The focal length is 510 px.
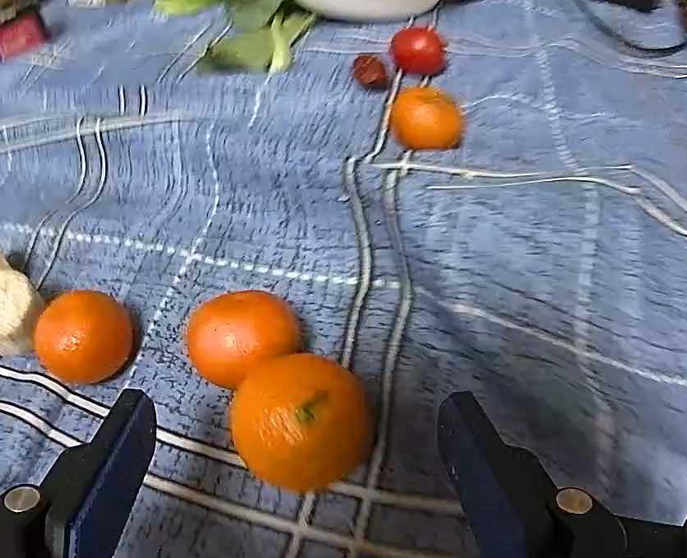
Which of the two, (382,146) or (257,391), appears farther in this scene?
(382,146)

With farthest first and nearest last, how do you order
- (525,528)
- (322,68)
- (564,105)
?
(322,68), (564,105), (525,528)

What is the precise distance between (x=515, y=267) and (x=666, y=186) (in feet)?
0.355

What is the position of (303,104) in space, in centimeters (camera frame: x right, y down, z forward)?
(-2.0, -9.1, 25.1)

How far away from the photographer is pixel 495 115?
232 millimetres

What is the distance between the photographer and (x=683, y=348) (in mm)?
146

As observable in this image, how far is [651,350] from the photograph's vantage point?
0.146 metres

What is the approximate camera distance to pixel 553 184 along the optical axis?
170 millimetres

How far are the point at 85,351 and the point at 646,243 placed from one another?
19.9cm

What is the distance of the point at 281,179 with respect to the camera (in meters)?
0.187

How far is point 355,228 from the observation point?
6.93 inches

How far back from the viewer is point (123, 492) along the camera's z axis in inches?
3.30

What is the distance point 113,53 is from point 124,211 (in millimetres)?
216

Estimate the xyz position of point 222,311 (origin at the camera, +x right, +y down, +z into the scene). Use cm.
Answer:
(-3.5, 1.0, 14.4)

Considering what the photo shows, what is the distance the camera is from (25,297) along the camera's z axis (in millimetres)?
160

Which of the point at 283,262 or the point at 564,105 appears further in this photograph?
the point at 564,105

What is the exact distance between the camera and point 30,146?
0.253 meters

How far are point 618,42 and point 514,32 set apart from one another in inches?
3.11

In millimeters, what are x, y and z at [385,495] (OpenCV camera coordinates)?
(12, 59, 129)

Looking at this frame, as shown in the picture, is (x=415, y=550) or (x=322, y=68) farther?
(x=322, y=68)

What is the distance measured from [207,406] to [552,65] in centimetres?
26.5

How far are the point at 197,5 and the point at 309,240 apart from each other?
1.034 feet

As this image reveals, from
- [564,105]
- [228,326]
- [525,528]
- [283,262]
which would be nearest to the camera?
[525,528]
